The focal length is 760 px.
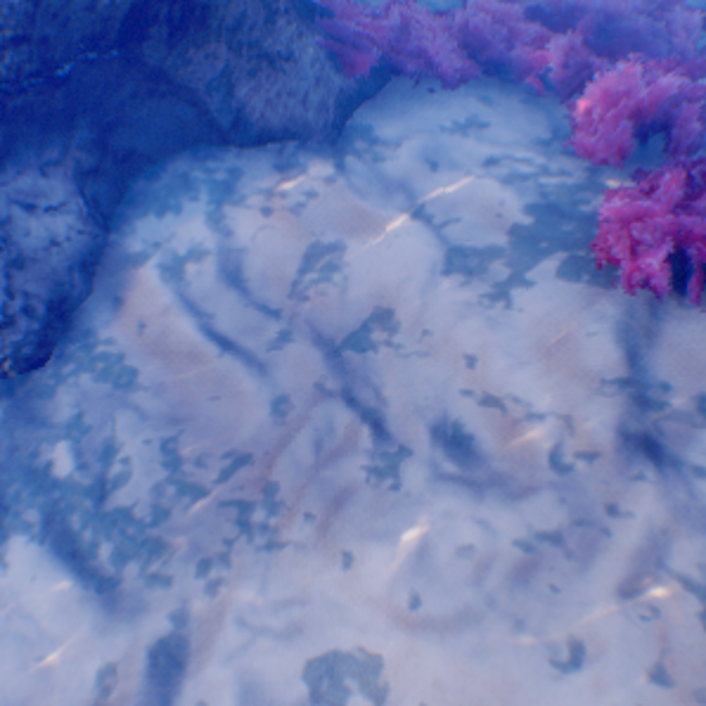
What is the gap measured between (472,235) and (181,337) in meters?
2.19

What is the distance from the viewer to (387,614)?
358cm

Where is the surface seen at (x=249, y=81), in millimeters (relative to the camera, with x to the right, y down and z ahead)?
(-825, -2176, 6143)

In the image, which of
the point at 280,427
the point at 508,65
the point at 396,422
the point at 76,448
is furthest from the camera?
the point at 508,65

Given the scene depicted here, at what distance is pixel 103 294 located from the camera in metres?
5.88

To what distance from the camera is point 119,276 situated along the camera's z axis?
5939mm

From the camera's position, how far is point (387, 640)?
350 centimetres

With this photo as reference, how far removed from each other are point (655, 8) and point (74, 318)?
20.5 ft

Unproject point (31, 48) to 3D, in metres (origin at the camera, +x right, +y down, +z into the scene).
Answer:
(-2.29, -2.17, 5.48)

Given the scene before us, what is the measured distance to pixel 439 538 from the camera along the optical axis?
12.3 feet

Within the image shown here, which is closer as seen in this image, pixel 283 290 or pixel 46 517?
pixel 46 517

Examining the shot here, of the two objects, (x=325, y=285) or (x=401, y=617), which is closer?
(x=401, y=617)

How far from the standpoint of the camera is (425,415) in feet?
14.1

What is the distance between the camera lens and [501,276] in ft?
15.9

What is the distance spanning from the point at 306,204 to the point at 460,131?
4.83ft

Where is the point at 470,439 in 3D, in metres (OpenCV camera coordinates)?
(0.64, 0.47, 4.09)

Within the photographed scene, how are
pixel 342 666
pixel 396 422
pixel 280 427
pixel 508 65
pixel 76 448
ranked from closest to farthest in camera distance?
pixel 342 666 < pixel 396 422 < pixel 280 427 < pixel 76 448 < pixel 508 65

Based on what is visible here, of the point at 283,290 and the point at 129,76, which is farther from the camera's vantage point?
the point at 129,76

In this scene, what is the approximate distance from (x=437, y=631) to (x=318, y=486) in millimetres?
1112

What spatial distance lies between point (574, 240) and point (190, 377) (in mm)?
2727

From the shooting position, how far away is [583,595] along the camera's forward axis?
3.31 meters

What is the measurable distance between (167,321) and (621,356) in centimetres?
318

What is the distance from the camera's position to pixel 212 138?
254 inches
